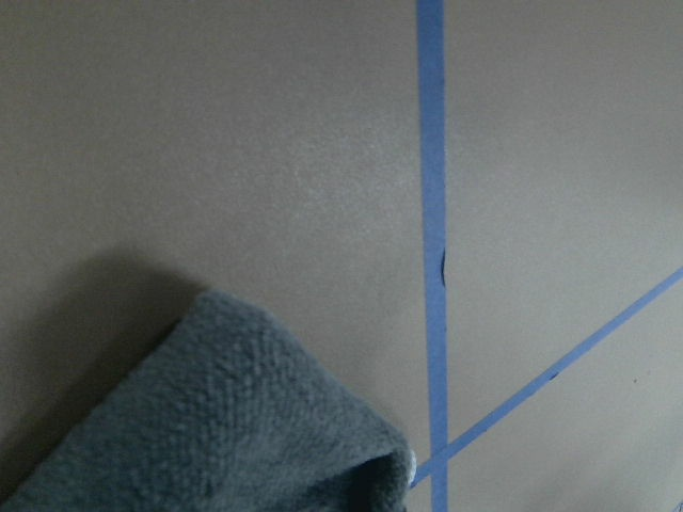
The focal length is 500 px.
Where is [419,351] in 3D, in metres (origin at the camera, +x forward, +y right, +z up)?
(0.186, 0.030, -0.035)

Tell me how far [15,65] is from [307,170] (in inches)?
2.61

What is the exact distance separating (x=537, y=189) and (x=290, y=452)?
5.30 inches

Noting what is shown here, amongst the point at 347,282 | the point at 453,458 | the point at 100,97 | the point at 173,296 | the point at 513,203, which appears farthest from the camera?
the point at 453,458

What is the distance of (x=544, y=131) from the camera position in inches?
7.27

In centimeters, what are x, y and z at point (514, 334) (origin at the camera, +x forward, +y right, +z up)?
(22.2, 7.8, -3.4)

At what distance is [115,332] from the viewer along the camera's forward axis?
0.12 m

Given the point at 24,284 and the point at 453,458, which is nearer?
the point at 24,284

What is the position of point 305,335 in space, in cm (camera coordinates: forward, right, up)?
(15.0, -1.1, -2.3)

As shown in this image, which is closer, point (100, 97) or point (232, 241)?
point (100, 97)

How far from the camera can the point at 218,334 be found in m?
0.12

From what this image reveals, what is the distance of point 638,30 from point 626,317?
0.16 metres

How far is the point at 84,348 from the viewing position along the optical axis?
112 millimetres

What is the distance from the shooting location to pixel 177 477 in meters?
0.11

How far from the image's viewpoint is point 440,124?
153 mm

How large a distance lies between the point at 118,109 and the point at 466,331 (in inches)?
5.91

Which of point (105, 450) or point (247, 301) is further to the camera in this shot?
point (247, 301)

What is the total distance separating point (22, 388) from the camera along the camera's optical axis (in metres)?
0.11

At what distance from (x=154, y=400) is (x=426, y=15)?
122 millimetres

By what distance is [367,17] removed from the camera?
12.6 cm

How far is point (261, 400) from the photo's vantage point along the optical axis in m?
0.12

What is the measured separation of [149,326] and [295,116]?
0.06 meters

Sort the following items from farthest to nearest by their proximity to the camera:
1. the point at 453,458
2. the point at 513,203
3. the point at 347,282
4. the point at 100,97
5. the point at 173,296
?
the point at 453,458 → the point at 513,203 → the point at 347,282 → the point at 173,296 → the point at 100,97
